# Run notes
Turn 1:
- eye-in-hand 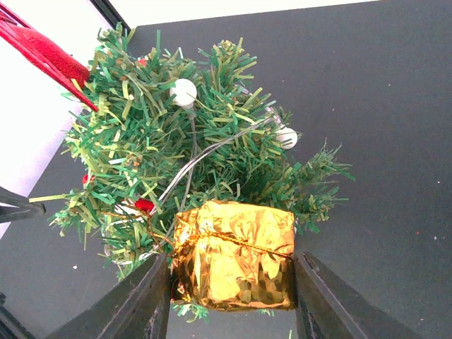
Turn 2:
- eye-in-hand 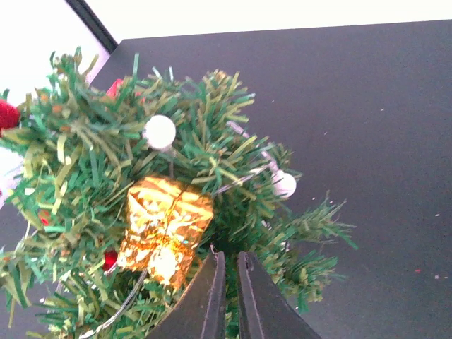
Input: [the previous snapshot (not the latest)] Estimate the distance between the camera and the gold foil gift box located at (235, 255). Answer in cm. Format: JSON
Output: {"estimate_cm": 8.7}
